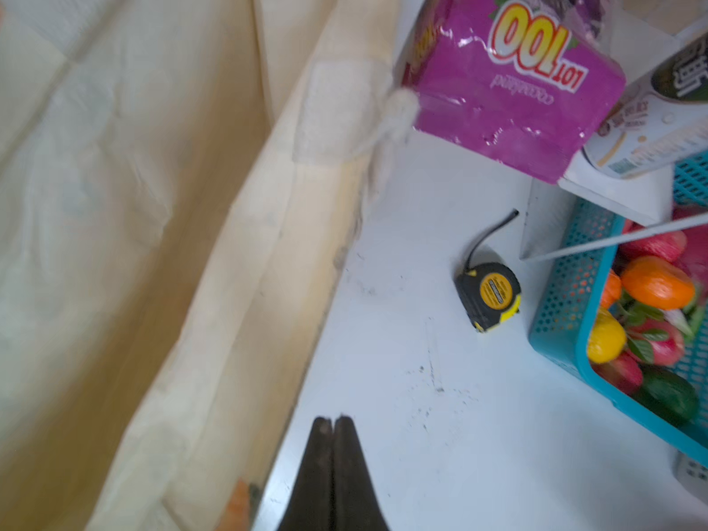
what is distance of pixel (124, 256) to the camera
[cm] 14.1
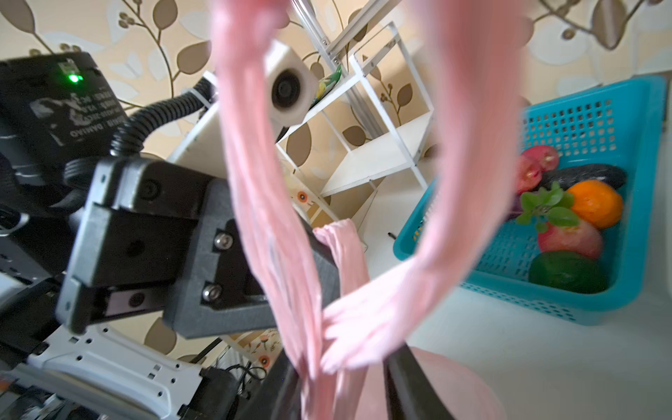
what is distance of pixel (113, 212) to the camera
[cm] 8.6
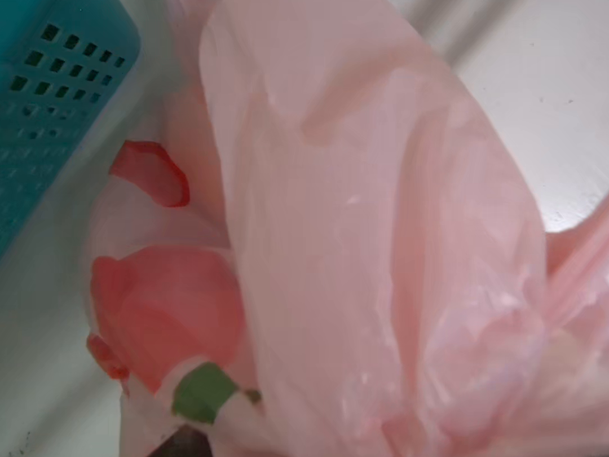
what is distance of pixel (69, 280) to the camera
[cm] 25.1
